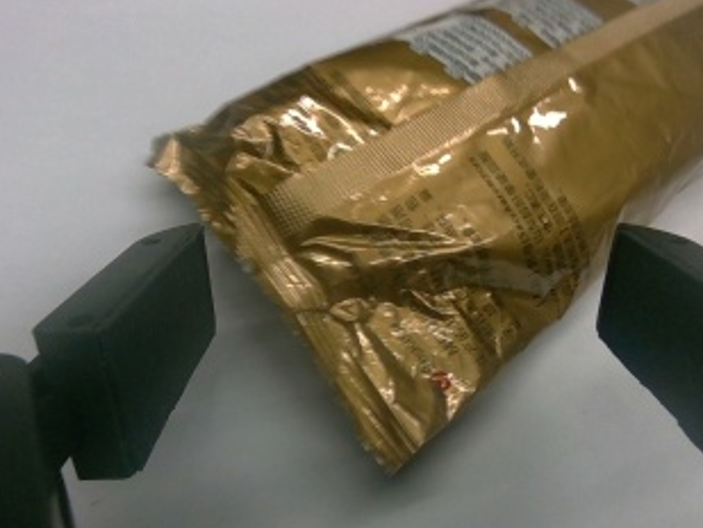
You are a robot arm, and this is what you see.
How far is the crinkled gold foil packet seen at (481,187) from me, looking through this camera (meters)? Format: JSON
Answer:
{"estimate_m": 0.104}
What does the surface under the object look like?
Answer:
A plain, pale grey-white surface
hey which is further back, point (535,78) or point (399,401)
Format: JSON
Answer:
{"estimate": "point (535,78)"}
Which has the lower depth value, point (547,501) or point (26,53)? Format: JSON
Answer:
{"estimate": "point (547,501)"}
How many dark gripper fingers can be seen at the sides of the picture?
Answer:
Two gripper fingers
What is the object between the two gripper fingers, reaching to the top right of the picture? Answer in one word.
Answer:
Packet
